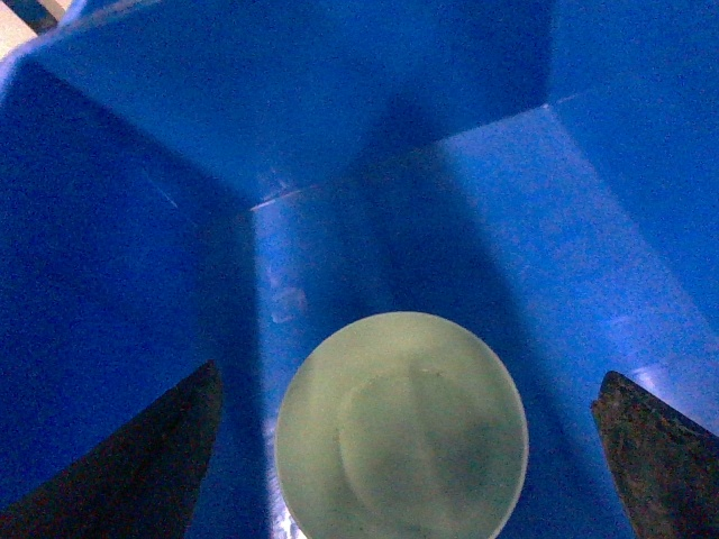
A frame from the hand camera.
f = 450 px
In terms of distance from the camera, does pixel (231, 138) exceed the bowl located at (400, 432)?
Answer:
yes
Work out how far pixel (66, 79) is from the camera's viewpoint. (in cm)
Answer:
27.7 centimetres
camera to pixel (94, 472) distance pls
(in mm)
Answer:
67 millimetres
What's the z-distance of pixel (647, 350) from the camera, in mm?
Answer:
249 millimetres
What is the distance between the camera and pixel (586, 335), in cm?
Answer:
26.2 centimetres
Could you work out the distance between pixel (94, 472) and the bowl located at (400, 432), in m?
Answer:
0.207 metres
